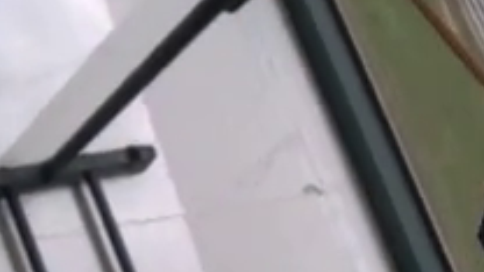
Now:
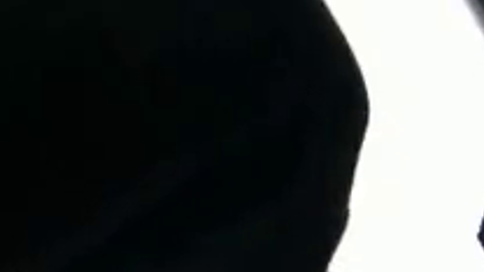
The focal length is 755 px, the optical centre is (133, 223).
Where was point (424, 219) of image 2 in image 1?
out of view
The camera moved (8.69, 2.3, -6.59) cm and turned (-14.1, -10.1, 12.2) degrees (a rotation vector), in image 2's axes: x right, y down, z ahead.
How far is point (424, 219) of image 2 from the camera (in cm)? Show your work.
In image 1: out of view, so can't triangulate
Estimated depth ≈ 119.9 cm
